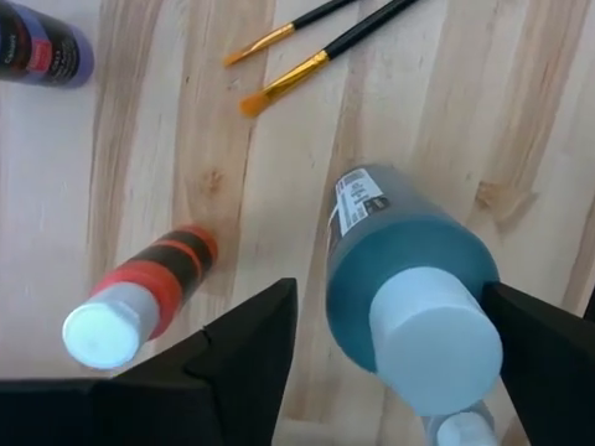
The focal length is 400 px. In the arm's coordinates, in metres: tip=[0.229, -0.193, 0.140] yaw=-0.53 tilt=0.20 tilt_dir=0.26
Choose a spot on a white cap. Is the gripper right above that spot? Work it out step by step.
White cap: pixel (415, 325)
Where the gripper would land: (391, 296)
Error right in the image ≈ -0.003 m
Error up in the image ≈ 0.007 m, ignoring height (the point only appears below the landing spot because of the viewpoint)
Image right, in the arm's axes = (cos(yaw), sin(yaw)) = (cos(-0.53), sin(-0.53)) = (0.863, -0.506)
Image up, in the arm's axes = (-sin(yaw), cos(yaw)) = (0.506, 0.863)
Move = error right × image right + error up × image up = -0.003 × (0.863, -0.506) + 0.007 × (0.506, 0.863) = (0.001, 0.008) m
New position = tip + move = (0.229, -0.193) + (0.001, 0.008) = (0.230, -0.185) m
Distance to move = √(0.001² + 0.008²) = 0.008 m
Lined up (within 0.02 m)? 0.008 < 0.02, so yes
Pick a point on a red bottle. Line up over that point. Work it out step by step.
Red bottle: pixel (140, 297)
Where the gripper would land: (391, 296)
Error right in the image ≈ -0.087 m
Error up in the image ≈ -0.017 m
Image right, in the arm's axes = (cos(yaw), sin(yaw)) = (cos(-0.53), sin(-0.53)) = (0.863, -0.506)
Image up, in the arm's axes = (-sin(yaw), cos(yaw)) = (0.506, 0.863)
Move = error right × image right + error up × image up = -0.087 × (0.863, -0.506) + (-0.017) × (0.506, 0.863) = (-0.084, 0.029) m
New position = tip + move = (0.229, -0.193) + (-0.084, 0.029) = (0.145, -0.164) m
Distance to move = √((-0.084)² + 0.029²) = 0.089 m
Lined up to begin with (within 0.02 m)? 0.089 ≥ 0.02, so no
